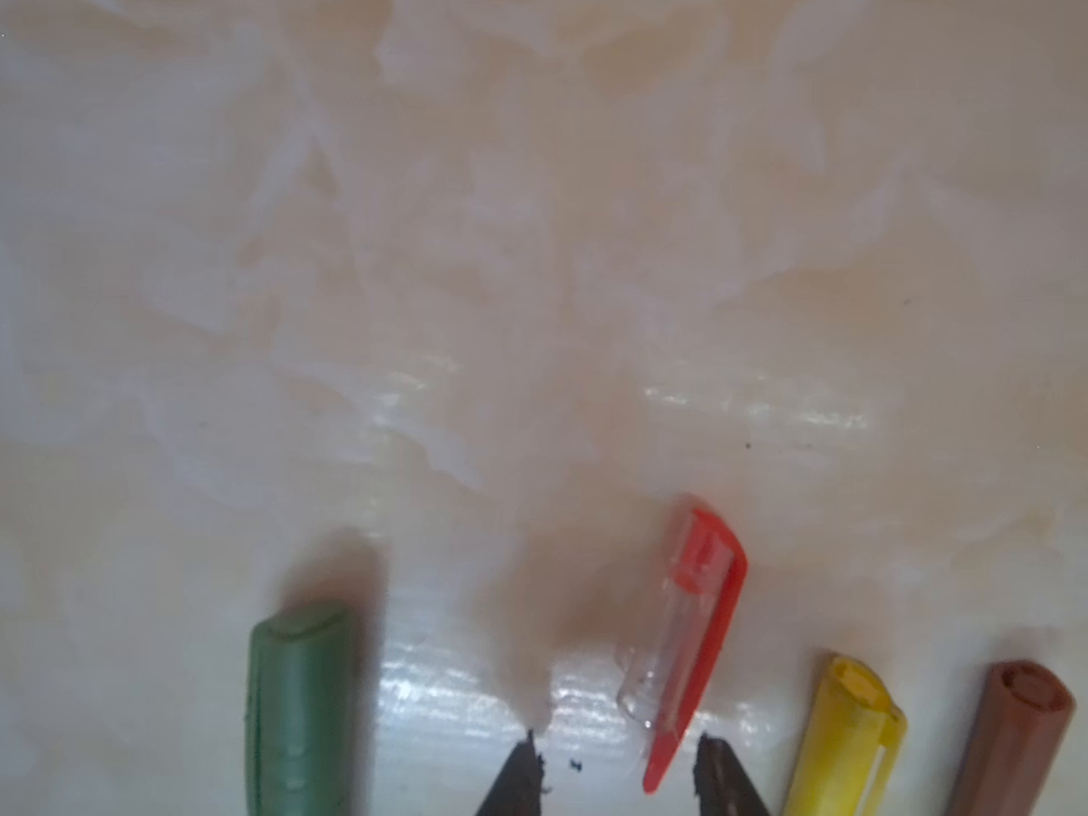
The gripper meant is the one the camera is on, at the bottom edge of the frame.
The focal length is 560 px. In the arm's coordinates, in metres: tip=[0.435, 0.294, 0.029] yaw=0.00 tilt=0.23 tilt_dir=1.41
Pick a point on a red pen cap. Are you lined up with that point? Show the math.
Red pen cap: at (683, 660)
Spot straight below the gripper: (609, 725)
Offset right in the picture ≈ 0.013 m
Offset up in the picture ≈ 0.013 m
Picture right, in the arm's axes = (cos(yaw), sin(yaw)) = (cos(0.00), sin(0.00)) = (1.000, 0.000)
Picture up, in the arm's axes = (-sin(yaw), cos(yaw)) = (0.000, 1.000)
Move = offset right × picture right + offset up × picture up = 0.013 × (1.000, 0.000) + 0.013 × (0.000, 1.000) = (0.013, 0.013) m
Goal = tip + move = (0.435, 0.294) + (0.013, 0.013) = (0.448, 0.307) m
Length of the move = √(0.013² + 0.013²) = 0.018 m
Lined up (within 0.02 m)? 0.018 < 0.02, so yes
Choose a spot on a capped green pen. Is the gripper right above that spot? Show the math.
Capped green pen: at (299, 756)
Spot straight below the gripper: (609, 725)
Offset right in the picture ≈ -0.050 m
Offset up in the picture ≈ 0.006 m (as if seen from straight overhead; perspective puts the point's pixel below the landing spot)
Picture right, in the arm's axes = (cos(yaw), sin(yaw)) = (cos(0.00), sin(0.00)) = (1.000, 0.000)
Picture up, in the arm's axes = (-sin(yaw), cos(yaw)) = (0.000, 1.000)
Move = offset right × picture right + offset up × picture up = -0.050 × (1.000, 0.000) + 0.006 × (0.000, 1.000) = (-0.050, 0.006) m
Goal = tip + move = (0.435, 0.294) + (-0.050, 0.006) = (0.385, 0.300) m
Length of the move = √((-0.050)² + 0.006²) = 0.050 m
Lined up (within 0.02 m)? 0.050 ≥ 0.02, so no
